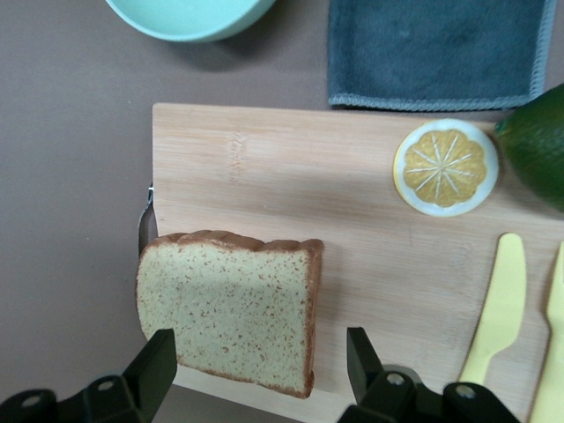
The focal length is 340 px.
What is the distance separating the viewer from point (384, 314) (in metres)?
0.23

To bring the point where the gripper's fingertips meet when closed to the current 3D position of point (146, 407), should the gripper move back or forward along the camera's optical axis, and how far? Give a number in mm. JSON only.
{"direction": "back", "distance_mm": 44}

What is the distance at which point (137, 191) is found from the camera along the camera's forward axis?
0.924 ft

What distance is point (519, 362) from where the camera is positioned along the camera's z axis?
0.21 meters

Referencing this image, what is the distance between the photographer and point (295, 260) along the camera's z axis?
226mm

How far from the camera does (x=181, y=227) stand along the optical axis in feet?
0.87

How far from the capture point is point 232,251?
0.780ft

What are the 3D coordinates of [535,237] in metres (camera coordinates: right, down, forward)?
(0.147, 0.015, 0.198)

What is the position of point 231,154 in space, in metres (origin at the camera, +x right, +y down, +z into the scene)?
(-0.037, -0.041, 0.242)

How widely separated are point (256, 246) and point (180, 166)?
84 millimetres

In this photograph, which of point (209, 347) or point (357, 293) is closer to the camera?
point (357, 293)

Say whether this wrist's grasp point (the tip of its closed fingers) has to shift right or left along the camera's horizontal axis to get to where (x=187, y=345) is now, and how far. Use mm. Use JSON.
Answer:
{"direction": "left", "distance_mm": 65}

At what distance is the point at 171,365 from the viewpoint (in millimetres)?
147

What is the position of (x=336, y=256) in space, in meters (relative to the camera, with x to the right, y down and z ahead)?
(0.036, 0.031, 0.236)

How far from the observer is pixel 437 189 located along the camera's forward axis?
8.12 inches

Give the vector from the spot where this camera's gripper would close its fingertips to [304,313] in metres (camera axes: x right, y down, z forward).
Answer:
(0.025, 0.009, 0.068)

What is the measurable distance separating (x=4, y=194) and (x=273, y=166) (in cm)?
27.5

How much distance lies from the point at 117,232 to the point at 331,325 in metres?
0.20

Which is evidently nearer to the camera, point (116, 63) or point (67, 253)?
point (116, 63)

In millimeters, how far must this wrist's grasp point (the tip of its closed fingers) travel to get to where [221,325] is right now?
99

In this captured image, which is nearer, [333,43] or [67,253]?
[333,43]

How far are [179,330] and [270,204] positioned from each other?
123 millimetres

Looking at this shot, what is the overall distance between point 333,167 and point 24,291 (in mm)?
337

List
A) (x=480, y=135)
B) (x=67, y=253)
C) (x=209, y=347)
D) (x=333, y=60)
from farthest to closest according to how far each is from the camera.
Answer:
(x=67, y=253)
(x=209, y=347)
(x=333, y=60)
(x=480, y=135)

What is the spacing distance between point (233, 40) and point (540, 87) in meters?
0.19

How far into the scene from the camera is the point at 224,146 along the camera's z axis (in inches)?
9.54

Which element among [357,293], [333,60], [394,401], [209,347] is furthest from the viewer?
[209,347]
